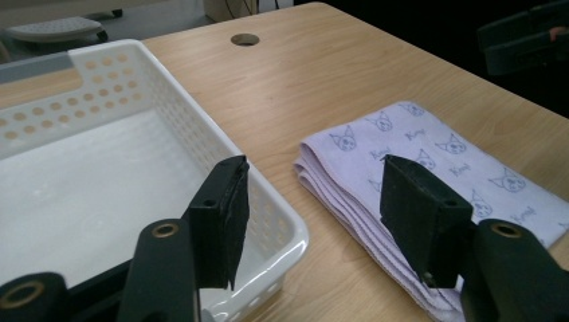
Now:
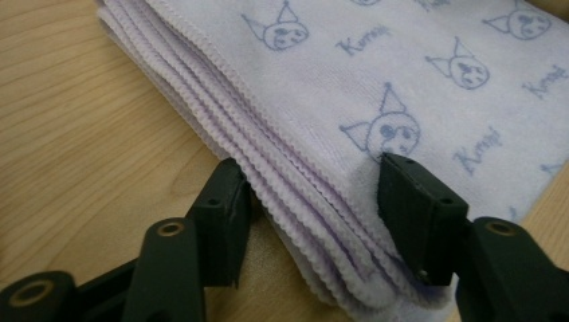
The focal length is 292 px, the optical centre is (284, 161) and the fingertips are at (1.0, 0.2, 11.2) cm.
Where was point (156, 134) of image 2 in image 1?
[329, 232]
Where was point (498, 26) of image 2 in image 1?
[497, 183]
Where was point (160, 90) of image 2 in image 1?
[329, 210]
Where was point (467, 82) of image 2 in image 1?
[479, 213]
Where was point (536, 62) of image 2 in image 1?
[518, 204]
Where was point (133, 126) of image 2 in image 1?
[318, 228]
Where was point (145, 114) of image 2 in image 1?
[323, 222]
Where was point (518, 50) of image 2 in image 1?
[508, 197]
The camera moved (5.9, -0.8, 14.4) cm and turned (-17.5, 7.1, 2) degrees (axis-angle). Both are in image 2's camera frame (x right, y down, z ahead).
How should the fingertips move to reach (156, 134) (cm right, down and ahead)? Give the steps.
Match in image 1: (329, 232)
Lens distortion: small
With the camera's turn undone = (329, 232) rotated by (17.5, -7.1, -2) degrees = (292, 140)
Disparity in x = 292 − 156 = 136 px
Pixels from centre = 292 − 284 = 8 px
Depth = (focal length × move right − pixels from centre × move ahead) / disparity = (292 × 5.9 − 8 × 14.4) / 136 = (1722.8 − 115.2) / 136 = 1607.6 / 136 = 11.8 cm
Right of the camera = (x − centre x) × depth / focal length = (156 − 284) × 11.8 / 292 = -5.2 cm
Down from the camera = (y − centre y) × depth / focal length = (134 − 161) × 11.8 / 292 = -1.1 cm
Offset = (right, down, depth) − fingertips = (-5.2, -1.1, 11.8) − (1.0, 0.2, 11.2) = (-6.2, -1.3, 0.6) cm
Between the fingers? no
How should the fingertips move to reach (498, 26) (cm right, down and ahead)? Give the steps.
Match in image 1: (497, 183)
Lens distortion: small
With the camera's turn undone = (497, 183) rotated by (17.5, -7.1, -2) degrees = (450, 88)
Disparity in y = 88 − 26 = 62 px
Pixels from centre = 88 − 161 = -73 px
Depth = (focal length × move down − pixels from centre × move ahead) / disparity = (292 × (-0.8) − (-73) × 14.4) / 62 = (-233.6 − (-1051.2)) / 62 = 817.6 / 62 = 13.2 cm
Right of the camera ≈ 9.8 cm
Down from the camera ≈ -6.2 cm
Offset = (right, down, depth) − fingertips = (9.8, -6.2, 13.2) − (1.0, 0.2, 11.2) = (8.8, -6.4, 2.0) cm
Between the fingers? no
